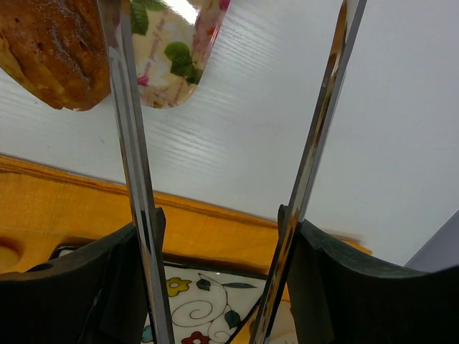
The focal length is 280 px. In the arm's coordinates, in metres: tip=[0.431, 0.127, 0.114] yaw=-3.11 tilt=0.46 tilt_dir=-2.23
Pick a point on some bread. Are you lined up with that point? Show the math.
Bread: at (53, 53)
Where the gripper would land: (192, 149)
Offset right in the picture ~ -0.063 m
Offset up in the picture ~ 0.077 m
Picture right, in the arm's axes = (cos(yaw), sin(yaw)) = (cos(-3.11), sin(-3.11)) = (-1.000, -0.032)
Picture up, in the arm's axes = (-sin(yaw), cos(yaw)) = (0.032, -1.000)
Move = offset right * picture right + offset up * picture up = -0.063 * (-1.000, -0.032) + 0.077 * (0.032, -1.000) = (0.065, -0.075) m
Goal = tip + move = (0.431, 0.127) + (0.065, -0.075) = (0.496, 0.052) m
Distance to move = sqrt(0.065**2 + (-0.075)**2) = 0.099 m
Lined up (within 0.02 m)? 0.099 >= 0.02, so no
